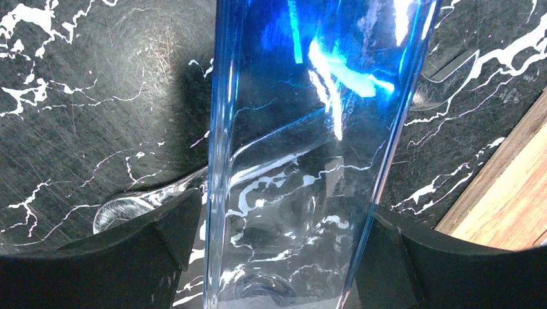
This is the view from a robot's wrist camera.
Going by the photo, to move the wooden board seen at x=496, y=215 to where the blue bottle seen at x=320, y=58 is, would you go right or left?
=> Left
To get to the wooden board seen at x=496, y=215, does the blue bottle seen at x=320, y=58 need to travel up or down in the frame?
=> Down
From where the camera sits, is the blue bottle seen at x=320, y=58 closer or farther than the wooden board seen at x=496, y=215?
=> Closer
